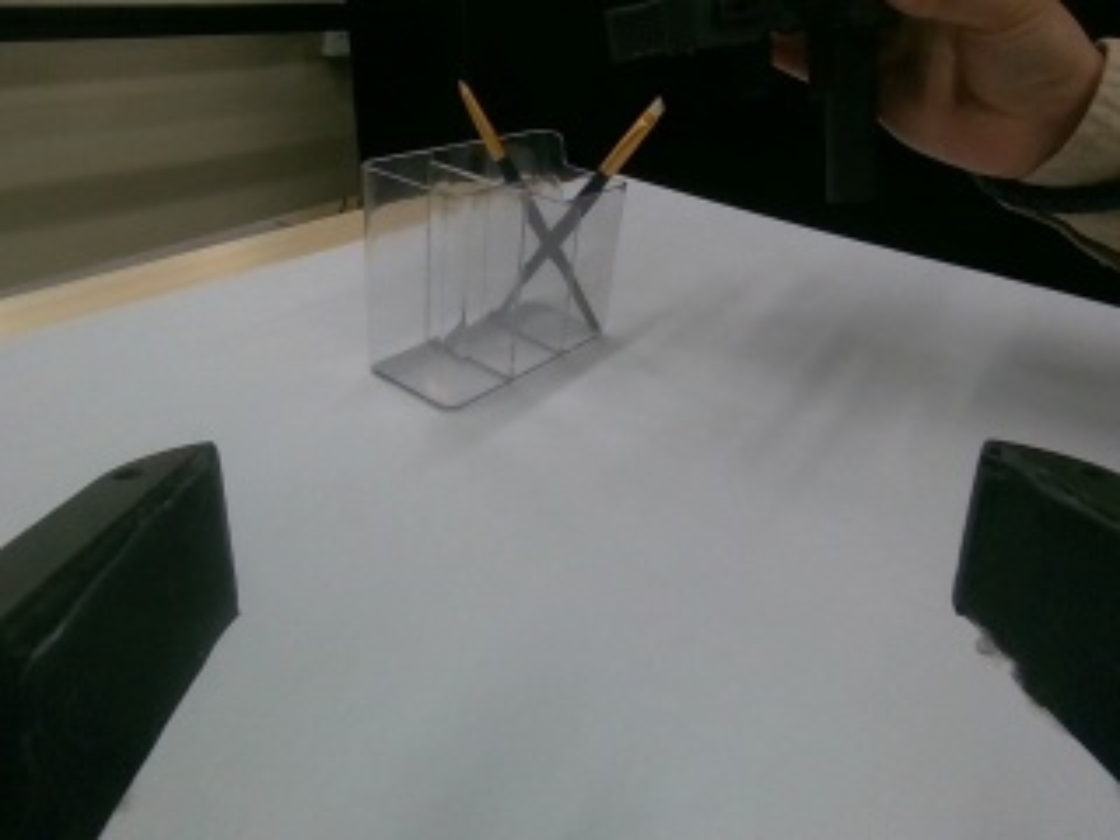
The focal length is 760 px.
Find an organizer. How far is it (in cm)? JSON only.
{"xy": [495, 264], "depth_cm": 32.7}
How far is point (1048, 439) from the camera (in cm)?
36.9
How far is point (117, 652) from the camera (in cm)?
6.6
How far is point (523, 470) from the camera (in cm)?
31.5
